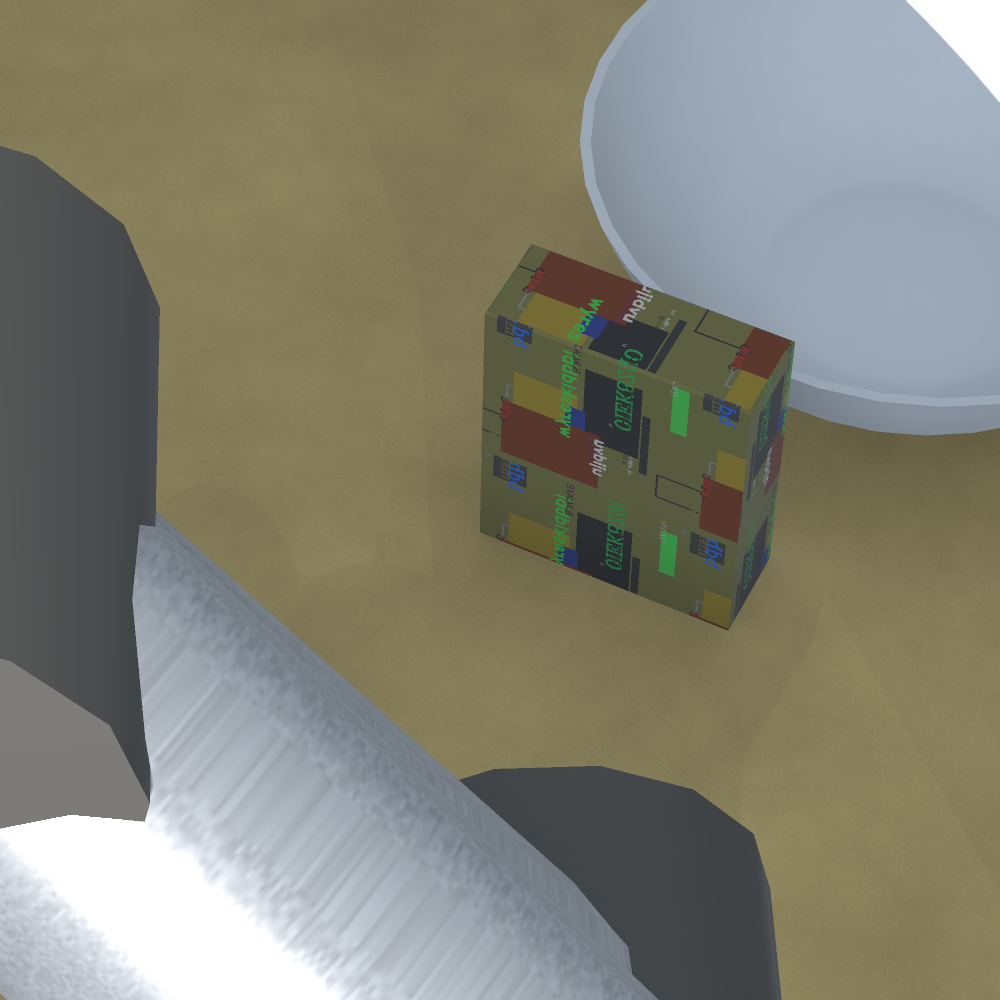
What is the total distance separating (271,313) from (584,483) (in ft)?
0.434

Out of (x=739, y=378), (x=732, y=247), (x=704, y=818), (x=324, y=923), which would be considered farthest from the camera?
(x=732, y=247)

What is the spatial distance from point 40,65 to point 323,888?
61.7cm

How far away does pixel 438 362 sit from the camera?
1.065 metres

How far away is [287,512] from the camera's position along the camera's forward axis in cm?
103.0

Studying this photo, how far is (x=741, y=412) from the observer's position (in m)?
0.938

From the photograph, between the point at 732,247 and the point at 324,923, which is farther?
the point at 732,247

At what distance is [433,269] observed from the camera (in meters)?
1.087

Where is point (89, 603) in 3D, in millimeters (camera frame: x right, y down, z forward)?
(-59, 15, 544)

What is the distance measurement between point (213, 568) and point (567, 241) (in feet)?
1.613

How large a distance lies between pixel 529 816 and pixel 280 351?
37.7 cm

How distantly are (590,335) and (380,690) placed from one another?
0.372 feet

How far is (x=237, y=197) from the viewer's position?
1.104 metres

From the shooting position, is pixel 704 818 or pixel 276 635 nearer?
pixel 276 635

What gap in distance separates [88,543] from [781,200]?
57.5 centimetres

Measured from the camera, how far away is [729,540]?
978 millimetres

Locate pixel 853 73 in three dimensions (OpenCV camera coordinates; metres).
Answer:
(0.104, -0.125, 1.112)

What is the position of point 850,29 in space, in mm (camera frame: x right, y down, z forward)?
(103, -138, 1109)

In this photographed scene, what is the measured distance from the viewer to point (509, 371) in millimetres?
969

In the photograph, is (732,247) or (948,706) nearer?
(948,706)

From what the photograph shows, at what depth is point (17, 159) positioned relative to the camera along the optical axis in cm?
58.2

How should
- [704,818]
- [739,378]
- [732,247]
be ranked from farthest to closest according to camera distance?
1. [732,247]
2. [739,378]
3. [704,818]

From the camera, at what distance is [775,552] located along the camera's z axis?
40.31 inches
